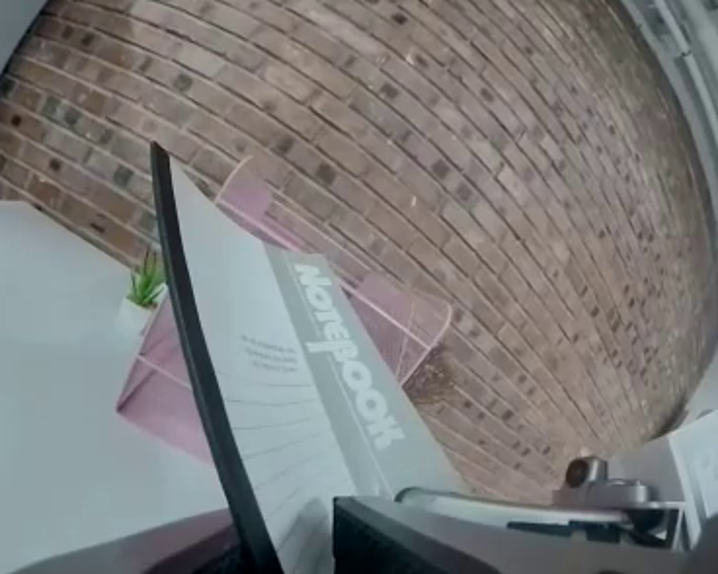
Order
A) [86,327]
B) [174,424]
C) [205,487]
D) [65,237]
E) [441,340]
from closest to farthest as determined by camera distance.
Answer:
[205,487]
[174,424]
[86,327]
[65,237]
[441,340]

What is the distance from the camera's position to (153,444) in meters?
0.218

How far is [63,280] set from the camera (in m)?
0.328

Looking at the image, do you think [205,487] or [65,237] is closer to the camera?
[205,487]

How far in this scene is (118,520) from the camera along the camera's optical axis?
0.430 ft

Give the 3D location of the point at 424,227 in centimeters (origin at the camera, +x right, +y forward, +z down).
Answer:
(14.9, 69.1, -13.7)

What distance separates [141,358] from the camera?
209mm

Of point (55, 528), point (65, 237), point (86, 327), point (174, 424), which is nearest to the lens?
point (55, 528)

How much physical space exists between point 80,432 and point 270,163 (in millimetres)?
564

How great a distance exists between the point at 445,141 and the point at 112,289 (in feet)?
2.446

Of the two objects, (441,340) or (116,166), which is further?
(441,340)

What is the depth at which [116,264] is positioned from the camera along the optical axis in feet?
1.631

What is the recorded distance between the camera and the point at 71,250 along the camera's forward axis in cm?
41.4

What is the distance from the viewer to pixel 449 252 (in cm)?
71.9

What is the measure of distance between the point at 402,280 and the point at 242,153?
1.446 feet

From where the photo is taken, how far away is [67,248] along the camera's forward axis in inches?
16.10

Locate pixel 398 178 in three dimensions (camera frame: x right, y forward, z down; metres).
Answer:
(0.090, 0.656, -0.237)

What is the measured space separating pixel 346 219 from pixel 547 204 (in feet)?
1.828

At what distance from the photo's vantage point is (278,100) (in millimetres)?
562

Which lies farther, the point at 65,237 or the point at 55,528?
the point at 65,237

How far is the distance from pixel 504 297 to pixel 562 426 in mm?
688

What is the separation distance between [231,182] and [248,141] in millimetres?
427

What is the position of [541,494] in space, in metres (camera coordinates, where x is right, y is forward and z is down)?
(0.918, 1.098, 0.916)
